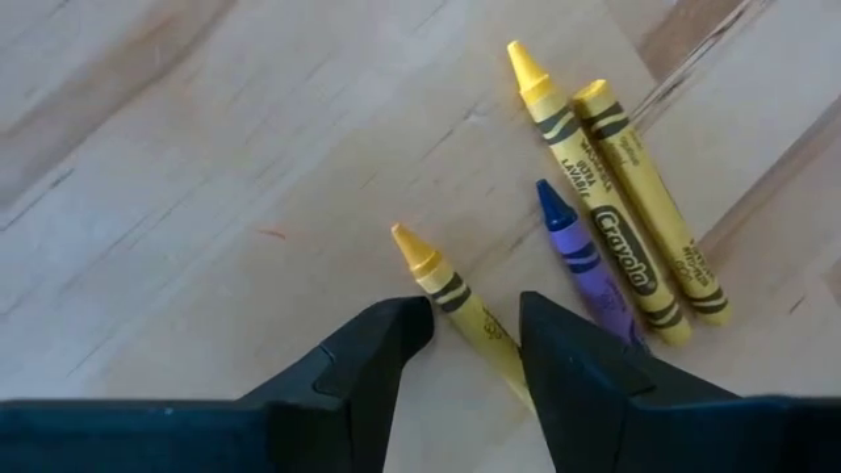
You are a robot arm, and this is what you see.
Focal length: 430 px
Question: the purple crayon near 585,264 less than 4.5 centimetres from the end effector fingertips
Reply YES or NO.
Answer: YES

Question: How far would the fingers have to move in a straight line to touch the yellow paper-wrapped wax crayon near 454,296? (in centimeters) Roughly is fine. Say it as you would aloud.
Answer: one centimetre

